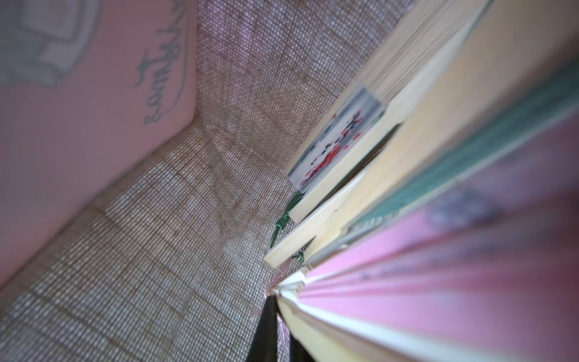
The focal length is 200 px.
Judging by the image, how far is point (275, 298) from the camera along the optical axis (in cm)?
9.3

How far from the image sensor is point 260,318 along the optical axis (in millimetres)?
79

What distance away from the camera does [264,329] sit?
0.072 meters

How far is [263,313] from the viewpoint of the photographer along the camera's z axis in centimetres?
8.2

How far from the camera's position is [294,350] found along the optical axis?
2.56 inches
